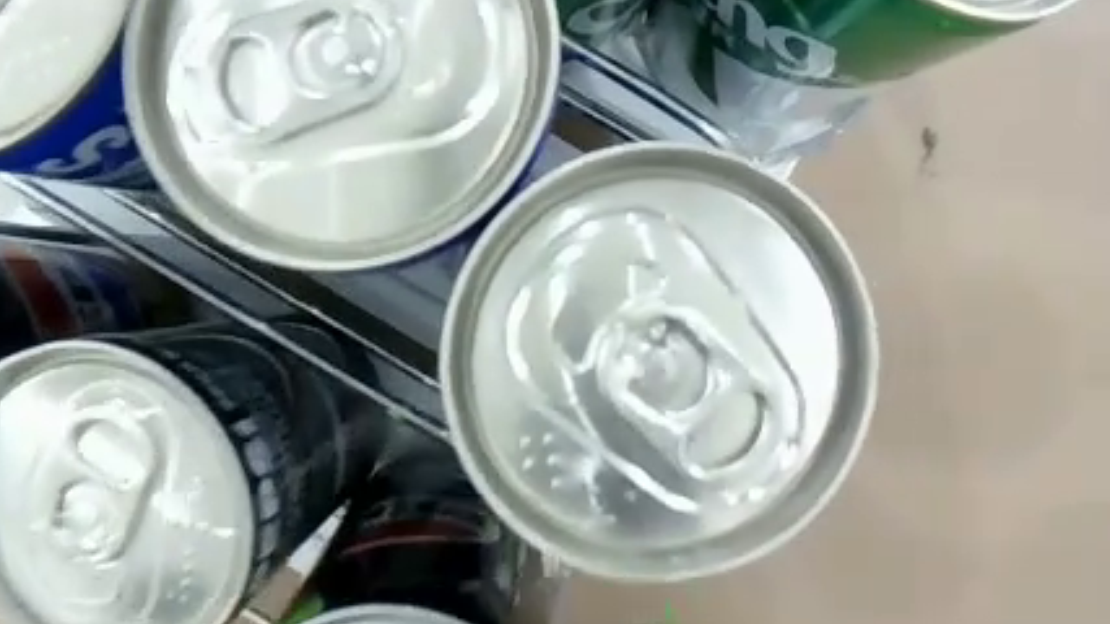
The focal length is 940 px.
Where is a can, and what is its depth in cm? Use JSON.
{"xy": [661, 336], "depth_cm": 10.6}
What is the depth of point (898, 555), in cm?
24.7
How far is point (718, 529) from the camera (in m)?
0.11
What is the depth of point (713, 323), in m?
0.10
